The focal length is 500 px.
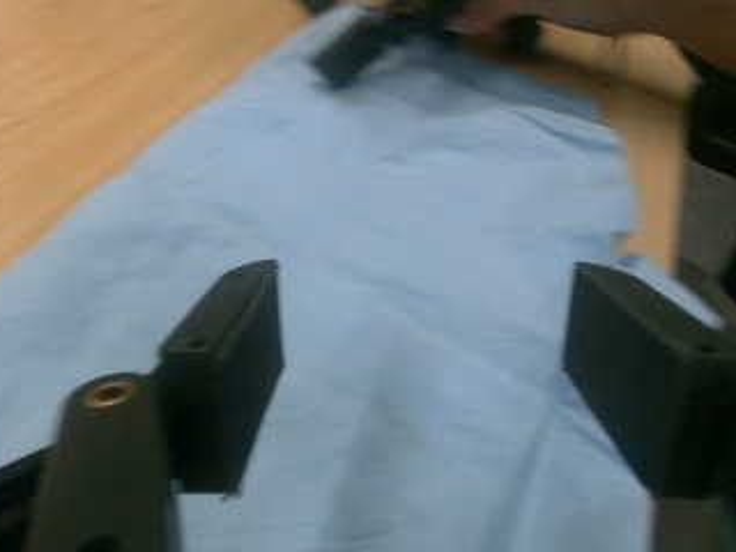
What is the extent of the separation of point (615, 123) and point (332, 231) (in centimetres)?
17.9

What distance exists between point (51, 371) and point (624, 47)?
368mm

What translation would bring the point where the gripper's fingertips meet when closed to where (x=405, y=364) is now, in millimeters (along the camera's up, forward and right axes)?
(-27, 84, 3)

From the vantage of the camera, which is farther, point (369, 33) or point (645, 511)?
point (369, 33)

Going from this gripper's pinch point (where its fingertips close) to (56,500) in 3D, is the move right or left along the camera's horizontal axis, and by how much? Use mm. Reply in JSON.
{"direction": "left", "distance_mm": 45}

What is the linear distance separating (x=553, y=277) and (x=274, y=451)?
0.454 feet

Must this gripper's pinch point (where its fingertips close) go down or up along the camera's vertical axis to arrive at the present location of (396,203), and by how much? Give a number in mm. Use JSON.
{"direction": "up", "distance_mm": 43}

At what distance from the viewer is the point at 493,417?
18.5cm

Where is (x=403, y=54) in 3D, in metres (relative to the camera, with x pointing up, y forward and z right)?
(0.136, 0.305, 0.022)

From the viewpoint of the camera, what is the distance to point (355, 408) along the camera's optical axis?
186 mm

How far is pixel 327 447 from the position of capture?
0.177 m

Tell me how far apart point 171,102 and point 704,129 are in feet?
0.984

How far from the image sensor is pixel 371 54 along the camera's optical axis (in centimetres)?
26.3

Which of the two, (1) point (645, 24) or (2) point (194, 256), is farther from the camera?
(1) point (645, 24)

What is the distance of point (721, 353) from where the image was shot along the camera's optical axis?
0.068 meters

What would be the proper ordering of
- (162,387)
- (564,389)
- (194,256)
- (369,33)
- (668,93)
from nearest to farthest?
1. (162,387)
2. (564,389)
3. (194,256)
4. (369,33)
5. (668,93)

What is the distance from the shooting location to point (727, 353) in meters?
0.068

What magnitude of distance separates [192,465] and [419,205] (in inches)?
7.33

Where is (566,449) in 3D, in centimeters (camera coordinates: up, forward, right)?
(-6.2, 17.7, 7.2)

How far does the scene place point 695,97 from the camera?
29.7 centimetres

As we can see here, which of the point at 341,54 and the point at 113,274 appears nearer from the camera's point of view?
the point at 113,274

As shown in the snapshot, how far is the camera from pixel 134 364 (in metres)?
0.188

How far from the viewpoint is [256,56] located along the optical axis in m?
0.298

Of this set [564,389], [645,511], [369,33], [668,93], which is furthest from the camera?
[668,93]

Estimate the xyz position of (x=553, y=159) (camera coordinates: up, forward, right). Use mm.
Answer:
(60, 257, 96)

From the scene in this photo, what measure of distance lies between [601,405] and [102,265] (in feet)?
0.647

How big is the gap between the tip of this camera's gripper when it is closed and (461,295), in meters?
0.107
